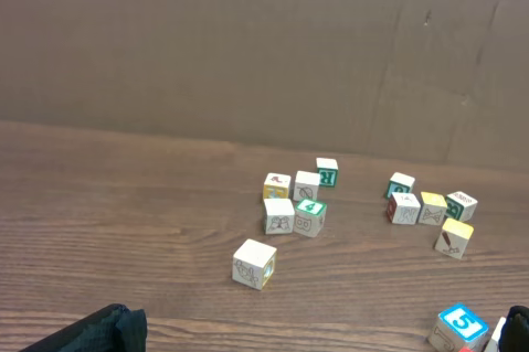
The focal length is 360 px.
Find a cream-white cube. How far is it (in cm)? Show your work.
Pixel: (255, 255)
Edges: (246, 284), (261, 242)
Size in pixels = sqrt((261 - 246)^2 + (284 - 242)^2) = 45 px
Physical size: about 4.0 cm
Distance from the camera = focal length * physical size / size in pixels = 360 * 4.0 / 45 = 32.0 cm
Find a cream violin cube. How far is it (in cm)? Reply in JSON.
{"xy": [458, 331], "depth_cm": 27.8}
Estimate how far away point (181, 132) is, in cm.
61.6
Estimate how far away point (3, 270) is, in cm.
30.8
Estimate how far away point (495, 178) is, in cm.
62.3
